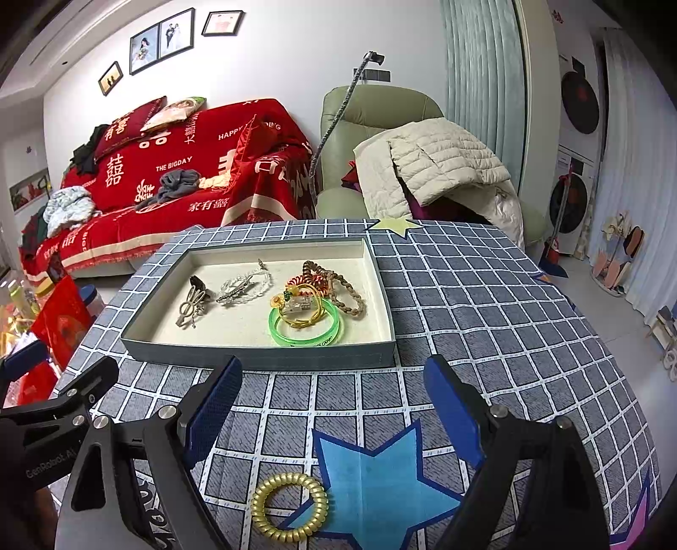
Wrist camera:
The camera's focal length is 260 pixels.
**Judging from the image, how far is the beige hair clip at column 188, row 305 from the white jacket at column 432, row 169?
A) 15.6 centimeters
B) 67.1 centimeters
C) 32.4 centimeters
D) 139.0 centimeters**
B

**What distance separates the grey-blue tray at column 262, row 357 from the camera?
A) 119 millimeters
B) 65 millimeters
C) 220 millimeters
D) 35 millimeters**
C

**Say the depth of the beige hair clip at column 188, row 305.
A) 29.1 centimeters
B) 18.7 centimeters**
A

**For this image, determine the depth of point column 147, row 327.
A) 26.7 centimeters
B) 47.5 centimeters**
A

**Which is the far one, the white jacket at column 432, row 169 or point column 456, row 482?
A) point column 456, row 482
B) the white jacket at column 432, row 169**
B

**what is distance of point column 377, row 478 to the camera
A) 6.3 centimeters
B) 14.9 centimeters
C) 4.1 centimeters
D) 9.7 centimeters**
B

